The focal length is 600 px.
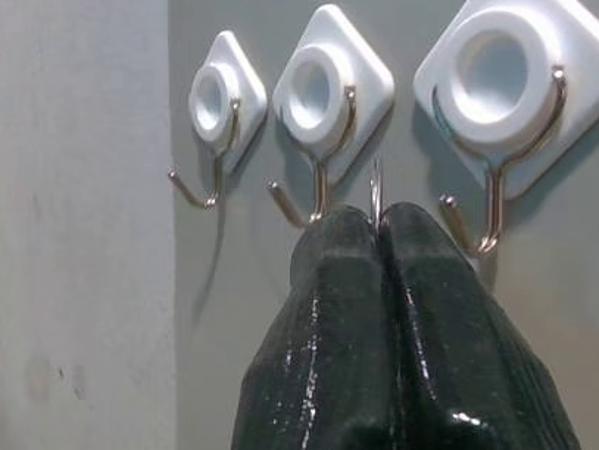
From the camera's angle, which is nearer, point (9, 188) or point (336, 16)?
point (336, 16)

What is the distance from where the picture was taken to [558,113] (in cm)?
10.9

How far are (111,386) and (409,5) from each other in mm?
270

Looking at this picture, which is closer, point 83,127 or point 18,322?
point 83,127

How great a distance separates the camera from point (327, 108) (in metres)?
0.164

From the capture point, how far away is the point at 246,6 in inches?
7.66

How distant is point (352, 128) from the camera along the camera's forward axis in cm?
15.4

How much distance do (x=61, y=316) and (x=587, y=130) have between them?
1.198 ft

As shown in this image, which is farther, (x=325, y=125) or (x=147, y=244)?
(x=147, y=244)

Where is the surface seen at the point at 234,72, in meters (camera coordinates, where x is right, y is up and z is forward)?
(-0.022, 0.051, 0.200)

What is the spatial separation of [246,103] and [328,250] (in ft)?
0.413

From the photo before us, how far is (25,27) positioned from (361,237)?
43.0 centimetres

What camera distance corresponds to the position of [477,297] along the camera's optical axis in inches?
2.76

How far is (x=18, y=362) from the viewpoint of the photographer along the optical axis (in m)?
0.501

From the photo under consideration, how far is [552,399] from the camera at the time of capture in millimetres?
63

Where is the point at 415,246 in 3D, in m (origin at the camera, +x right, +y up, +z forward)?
(0.016, -0.003, 0.083)

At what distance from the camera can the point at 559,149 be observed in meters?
0.111

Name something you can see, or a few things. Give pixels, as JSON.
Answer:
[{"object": "thin metal ring", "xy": [377, 188]}]
